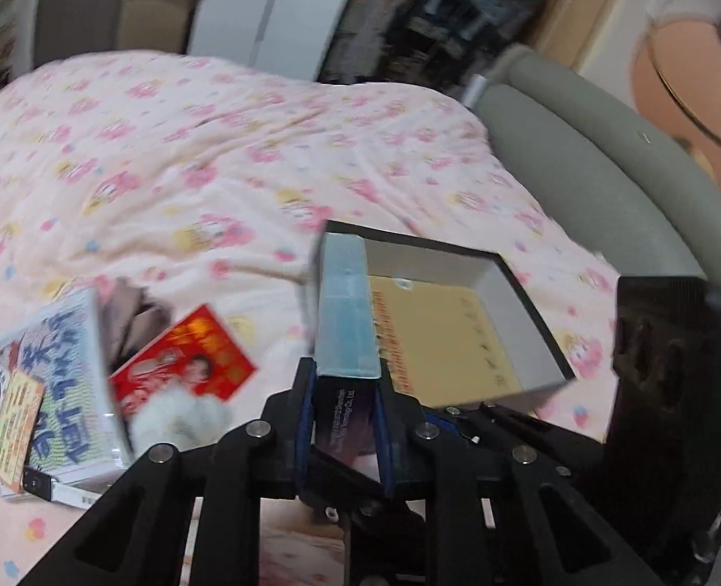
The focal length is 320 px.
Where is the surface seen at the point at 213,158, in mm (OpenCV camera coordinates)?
(-261, -243, 501)

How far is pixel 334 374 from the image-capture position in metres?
0.10

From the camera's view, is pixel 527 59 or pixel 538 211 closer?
pixel 538 211

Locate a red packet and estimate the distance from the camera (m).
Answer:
[185, 363], 0.252 m

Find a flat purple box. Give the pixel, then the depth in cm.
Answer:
(345, 306), 13.0 cm

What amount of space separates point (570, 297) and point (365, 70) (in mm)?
1745

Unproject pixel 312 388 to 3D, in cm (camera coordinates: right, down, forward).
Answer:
(-1.5, 3.1, 10.1)

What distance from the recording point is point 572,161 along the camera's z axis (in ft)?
2.62

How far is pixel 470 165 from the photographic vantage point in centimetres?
80.1

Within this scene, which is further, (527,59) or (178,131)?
(527,59)

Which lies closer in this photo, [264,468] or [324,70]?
[264,468]

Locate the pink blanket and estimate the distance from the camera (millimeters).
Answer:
(237, 154), 533 millimeters

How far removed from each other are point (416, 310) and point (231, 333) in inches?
9.50

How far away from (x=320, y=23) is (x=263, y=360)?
70.84 inches

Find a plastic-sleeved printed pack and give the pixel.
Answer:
(65, 379)

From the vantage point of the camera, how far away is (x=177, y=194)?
413 millimetres

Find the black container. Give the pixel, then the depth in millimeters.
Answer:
[525, 311], 425 millimeters

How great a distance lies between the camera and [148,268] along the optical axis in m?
0.33

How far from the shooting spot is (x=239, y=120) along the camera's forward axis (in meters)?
0.61

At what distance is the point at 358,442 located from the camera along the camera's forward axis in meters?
0.12

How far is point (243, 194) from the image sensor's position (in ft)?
1.54

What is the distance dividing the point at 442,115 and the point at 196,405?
42.90 inches
